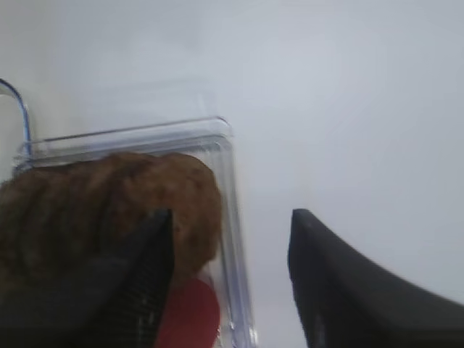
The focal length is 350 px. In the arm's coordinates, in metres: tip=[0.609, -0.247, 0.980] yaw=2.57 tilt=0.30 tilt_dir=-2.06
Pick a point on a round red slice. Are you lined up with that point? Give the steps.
Round red slice: pixel (192, 313)
Spot straight below the gripper: (236, 179)
Error right in the image: about -0.030 m
Error up in the image: about -0.095 m
Image right, in the arm's axes = (cos(yaw), sin(yaw)) = (cos(2.57), sin(2.57)) = (-0.841, 0.541)
Image up, in the arm's axes = (-sin(yaw), cos(yaw)) = (-0.541, -0.841)
Move = error right * image right + error up * image up = -0.030 * (-0.841, 0.541) + (-0.095) * (-0.541, -0.841) = (0.077, 0.064) m
New position = tip + move = (0.609, -0.247) + (0.077, 0.064) = (0.686, -0.183) m
Length of the move = sqrt(0.077^2 + 0.064^2) = 0.100 m
Lined up (within 0.02 m)? 0.100 >= 0.02, so no
